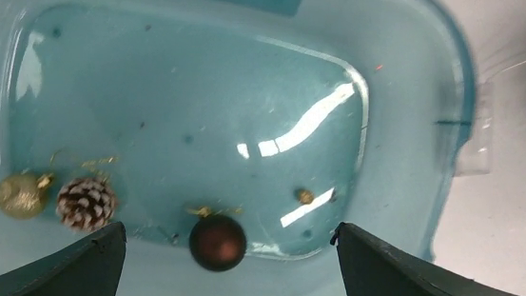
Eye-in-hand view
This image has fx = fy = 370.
(1) Shove the pine cone toward the glossy brown bauble at (x=218, y=240): does it go left or right in this picture?
Solution: right
(2) If this photo were mirrored by mistake, on which side of the glossy brown bauble at (x=218, y=240) would the pine cone appear, left or right?
Solution: right
